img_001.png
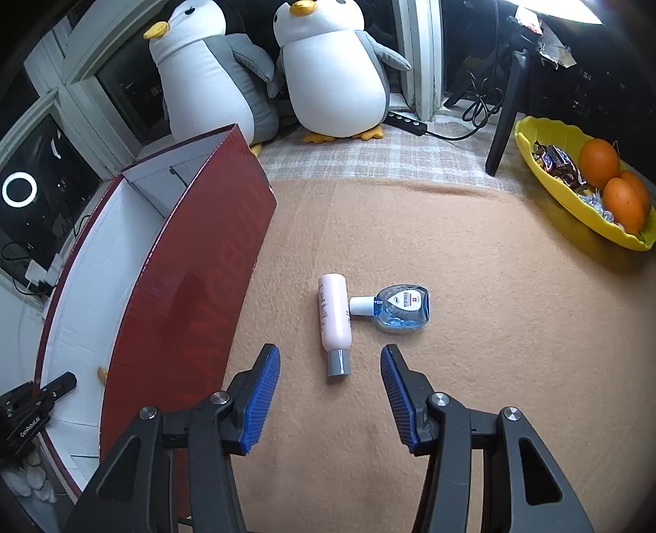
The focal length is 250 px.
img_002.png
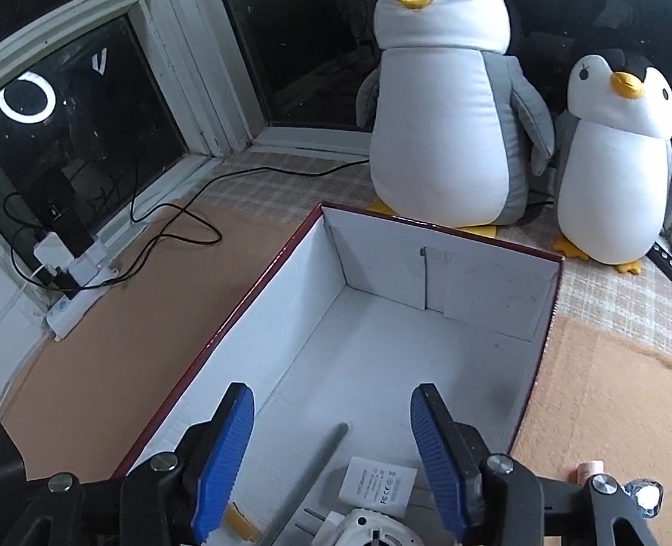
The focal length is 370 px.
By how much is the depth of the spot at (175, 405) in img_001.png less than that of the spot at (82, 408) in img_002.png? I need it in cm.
20.2 cm

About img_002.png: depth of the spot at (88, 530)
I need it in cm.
approx. 5.2 cm

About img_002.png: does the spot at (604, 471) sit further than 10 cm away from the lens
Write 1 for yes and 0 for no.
1

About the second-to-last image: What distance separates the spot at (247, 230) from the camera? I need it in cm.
approx. 20.8 cm

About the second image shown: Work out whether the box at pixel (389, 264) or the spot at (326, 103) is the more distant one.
the spot at (326, 103)

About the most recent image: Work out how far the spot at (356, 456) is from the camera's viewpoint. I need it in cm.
approx. 25.4 cm

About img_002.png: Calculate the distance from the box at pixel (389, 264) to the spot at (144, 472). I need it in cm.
approx. 26.4 cm

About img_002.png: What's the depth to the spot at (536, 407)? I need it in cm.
approx. 24.6 cm

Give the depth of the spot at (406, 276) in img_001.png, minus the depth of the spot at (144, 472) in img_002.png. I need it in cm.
12.8 cm

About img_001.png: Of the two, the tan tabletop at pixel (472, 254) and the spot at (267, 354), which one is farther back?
the tan tabletop at pixel (472, 254)

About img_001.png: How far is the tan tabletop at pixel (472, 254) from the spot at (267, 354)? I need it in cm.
approx. 18.0 cm

